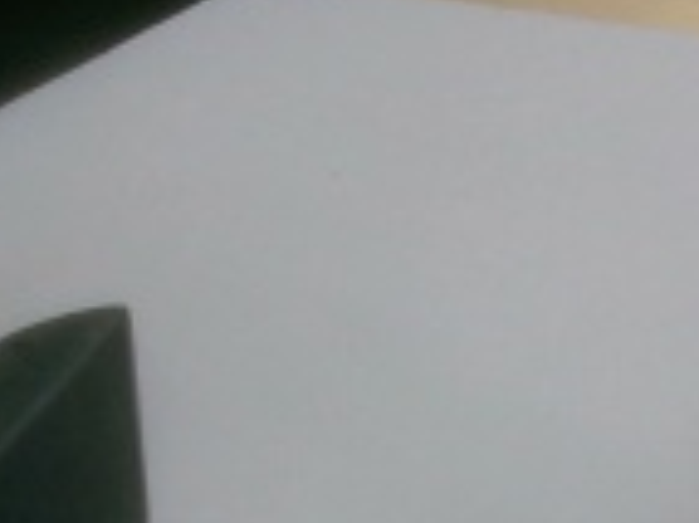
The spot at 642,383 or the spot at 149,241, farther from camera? the spot at 149,241
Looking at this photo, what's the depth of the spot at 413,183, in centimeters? around 42.3 cm
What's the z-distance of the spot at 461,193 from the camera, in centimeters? around 40.9 cm
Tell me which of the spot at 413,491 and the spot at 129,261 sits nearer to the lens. the spot at 413,491
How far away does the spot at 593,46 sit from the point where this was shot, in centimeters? around 48.5 cm
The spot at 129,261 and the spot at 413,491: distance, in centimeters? around 18.3 cm
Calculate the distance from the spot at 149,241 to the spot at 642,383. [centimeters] around 21.7 cm
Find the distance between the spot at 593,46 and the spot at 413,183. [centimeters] around 12.7 cm
